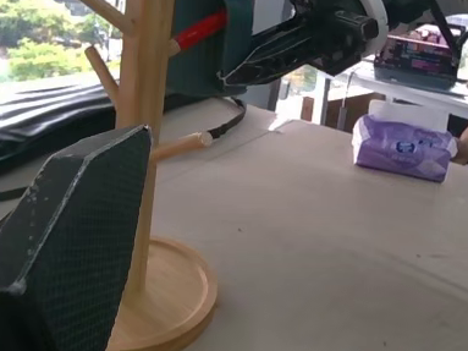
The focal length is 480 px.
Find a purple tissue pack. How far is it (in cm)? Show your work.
Pixel: (402, 148)
Endpoints: (352, 138), (450, 158)
Span in the image = sqrt((450 - 352)^2 + (158 - 138)^2) = 100 px
True span ≈ 13.1 cm
Depth = focal length * true span / span in the image = 480 * 13.1 / 100 = 62.9 cm
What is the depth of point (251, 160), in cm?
61.2
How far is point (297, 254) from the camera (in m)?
0.406
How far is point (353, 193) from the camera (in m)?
0.560
